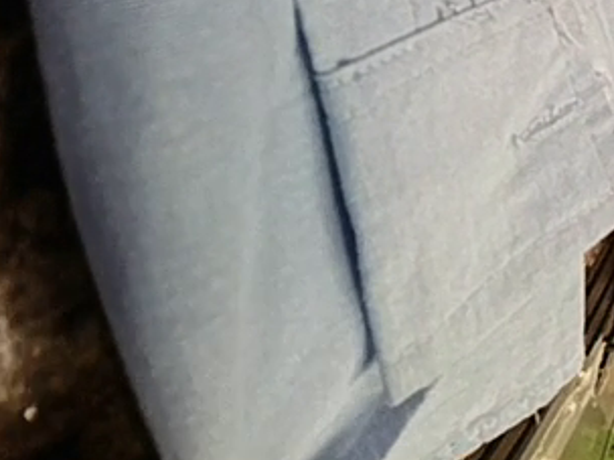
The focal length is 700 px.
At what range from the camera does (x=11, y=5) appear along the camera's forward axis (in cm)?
5.8

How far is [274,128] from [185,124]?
0.017m

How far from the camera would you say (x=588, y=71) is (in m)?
0.155

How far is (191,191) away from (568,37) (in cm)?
11.0

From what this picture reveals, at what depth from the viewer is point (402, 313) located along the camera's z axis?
0.383ft

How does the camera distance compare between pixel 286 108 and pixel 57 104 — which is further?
pixel 286 108

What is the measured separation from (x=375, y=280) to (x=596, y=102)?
8.6cm

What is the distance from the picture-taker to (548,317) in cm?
16.2

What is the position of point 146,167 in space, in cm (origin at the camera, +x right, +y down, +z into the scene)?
(-1.6, -0.6, 6.7)

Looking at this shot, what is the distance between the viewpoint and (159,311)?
0.237 ft

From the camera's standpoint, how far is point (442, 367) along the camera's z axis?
131 mm

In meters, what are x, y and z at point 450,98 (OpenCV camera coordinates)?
(0.025, -0.022, 0.115)

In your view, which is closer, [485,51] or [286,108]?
[286,108]

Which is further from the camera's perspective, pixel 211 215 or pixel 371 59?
pixel 371 59

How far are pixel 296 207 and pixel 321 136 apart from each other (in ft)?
0.034

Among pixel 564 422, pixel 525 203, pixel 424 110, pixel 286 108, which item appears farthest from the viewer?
pixel 564 422

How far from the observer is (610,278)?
40.6 centimetres

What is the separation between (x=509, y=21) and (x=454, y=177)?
0.034 m

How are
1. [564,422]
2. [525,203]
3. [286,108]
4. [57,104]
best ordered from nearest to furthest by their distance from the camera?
[57,104]
[286,108]
[525,203]
[564,422]

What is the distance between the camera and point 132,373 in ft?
0.247

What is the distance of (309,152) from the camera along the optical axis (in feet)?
0.303

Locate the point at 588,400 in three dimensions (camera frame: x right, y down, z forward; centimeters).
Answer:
(18.7, 11.4, 42.8)
